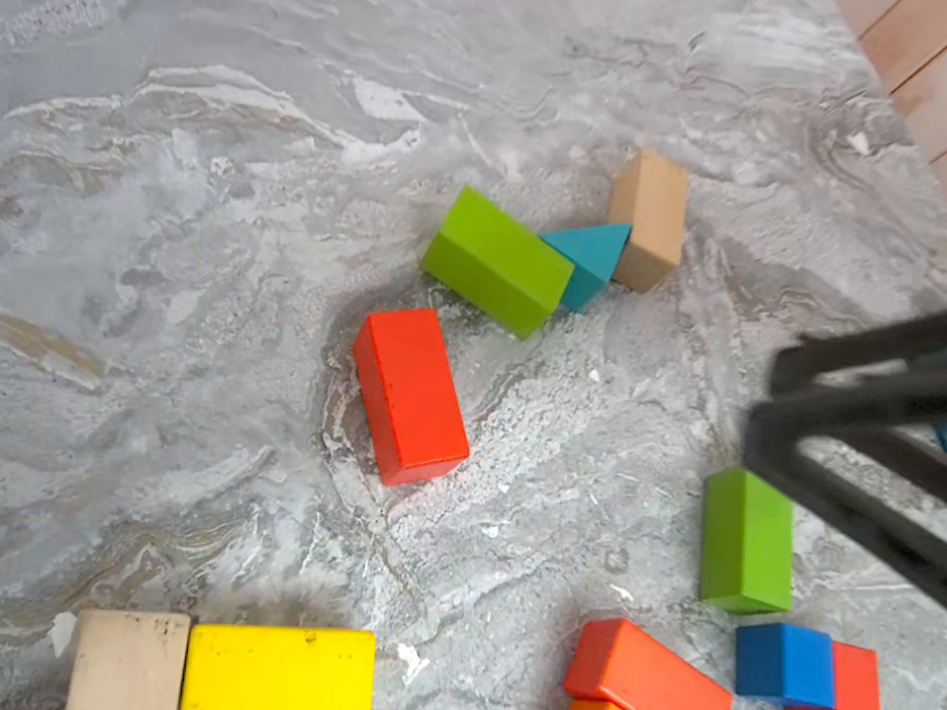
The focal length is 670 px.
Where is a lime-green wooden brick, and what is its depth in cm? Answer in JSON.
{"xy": [485, 258], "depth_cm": 28.2}
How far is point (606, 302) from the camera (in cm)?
34.0
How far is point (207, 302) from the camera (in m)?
0.261
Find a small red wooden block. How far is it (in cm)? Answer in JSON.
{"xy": [420, 435], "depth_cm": 25.0}
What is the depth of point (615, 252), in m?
0.312
